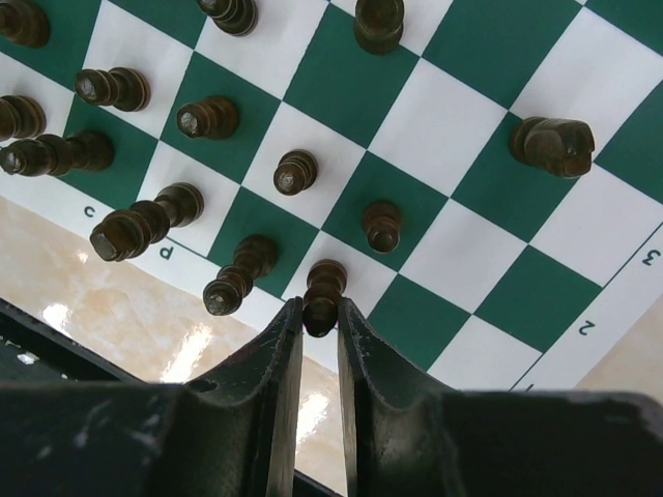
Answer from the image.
**is pixel (508,29) nearer to camera compared to pixel (76,125)
Write 1 for yes and 0 for no.**
1

**Where along the depth axis is pixel (247,177), counting from the camera?**
Looks like 163 millimeters.

**Tell me the distance between pixel (488,369) and pixel (76,125).**
The distance is about 203 millimeters.

**am i right that pixel (601,441) is further from camera than pixel (488,369)
Write 1 for yes and 0 for no.**
0

**Is pixel (545,159) more than 200 millimeters from where the picture was taken? Write 1 for yes and 0 for no.**
0

**Pixel (348,255) is how far from the camera?**
170 millimeters.

**Measure how far pixel (247,177) and pixel (601,441) are from each other.**
149 millimeters

